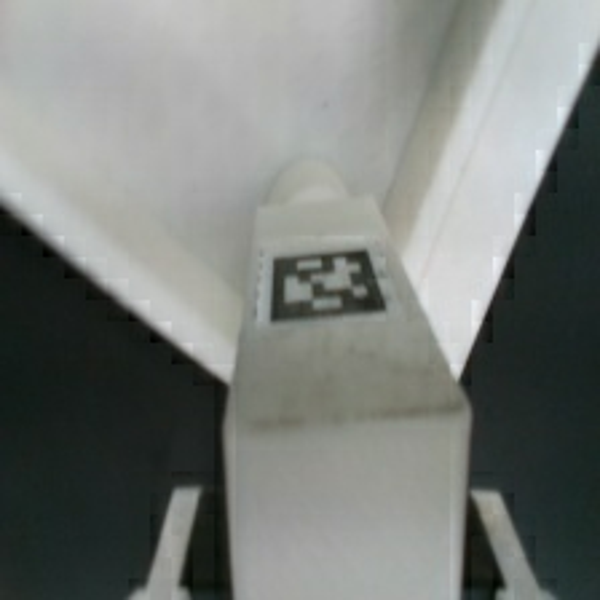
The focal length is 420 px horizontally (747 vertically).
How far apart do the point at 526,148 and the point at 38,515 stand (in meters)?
0.176

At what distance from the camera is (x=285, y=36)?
0.132 meters

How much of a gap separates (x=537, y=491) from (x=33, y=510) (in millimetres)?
194

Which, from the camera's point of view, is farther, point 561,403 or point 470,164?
point 561,403

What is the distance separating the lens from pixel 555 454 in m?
0.171

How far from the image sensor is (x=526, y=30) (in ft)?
0.371

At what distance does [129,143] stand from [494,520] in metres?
0.117

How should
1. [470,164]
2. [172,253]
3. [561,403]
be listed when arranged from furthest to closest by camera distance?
[561,403], [172,253], [470,164]

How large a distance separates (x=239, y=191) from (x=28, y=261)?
2.75 inches

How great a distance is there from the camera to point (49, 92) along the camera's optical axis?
12.9 centimetres

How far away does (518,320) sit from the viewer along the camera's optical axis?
158mm

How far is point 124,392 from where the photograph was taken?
149 mm

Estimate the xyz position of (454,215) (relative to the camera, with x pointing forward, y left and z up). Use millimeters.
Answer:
(121, -43, 13)

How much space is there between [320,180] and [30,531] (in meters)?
0.128

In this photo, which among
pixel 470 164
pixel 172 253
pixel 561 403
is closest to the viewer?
pixel 470 164

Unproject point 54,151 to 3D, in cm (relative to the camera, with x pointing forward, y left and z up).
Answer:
(13.1, 7.7, 2.5)

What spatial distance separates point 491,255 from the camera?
12.4 cm

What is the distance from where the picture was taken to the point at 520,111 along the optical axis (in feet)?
0.383

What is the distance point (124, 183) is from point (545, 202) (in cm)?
14.4

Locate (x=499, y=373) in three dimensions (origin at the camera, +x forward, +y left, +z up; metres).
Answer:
(0.162, -0.074, -0.017)

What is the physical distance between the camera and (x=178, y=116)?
0.133 metres

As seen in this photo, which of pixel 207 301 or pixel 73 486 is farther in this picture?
pixel 73 486
